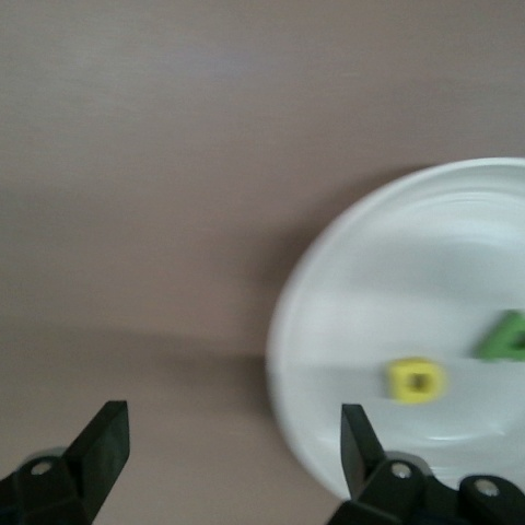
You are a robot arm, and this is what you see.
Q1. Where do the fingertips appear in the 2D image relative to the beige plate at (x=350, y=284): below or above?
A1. Below.

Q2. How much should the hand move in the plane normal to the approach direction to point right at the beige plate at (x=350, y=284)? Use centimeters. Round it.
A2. Right 6 centimeters; up 4 centimeters.

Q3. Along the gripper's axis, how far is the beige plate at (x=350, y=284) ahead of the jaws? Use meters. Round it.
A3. ~0.06 meters.

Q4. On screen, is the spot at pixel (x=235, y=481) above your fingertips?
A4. No.

